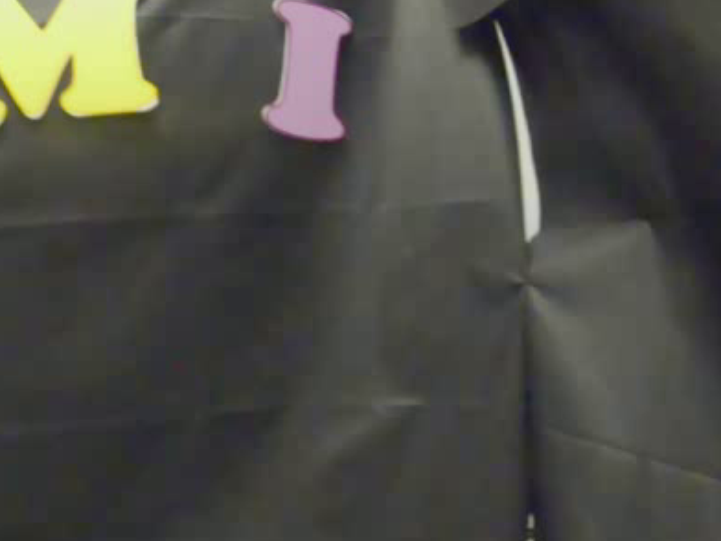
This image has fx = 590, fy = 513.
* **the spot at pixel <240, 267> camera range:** 1031 millimetres
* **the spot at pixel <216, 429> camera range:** 1029 millimetres
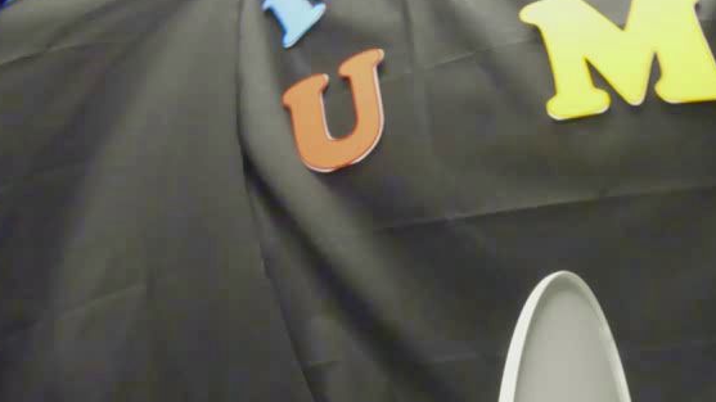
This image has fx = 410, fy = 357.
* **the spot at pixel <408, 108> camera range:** 1014 millimetres
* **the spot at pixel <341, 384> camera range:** 1197 millimetres
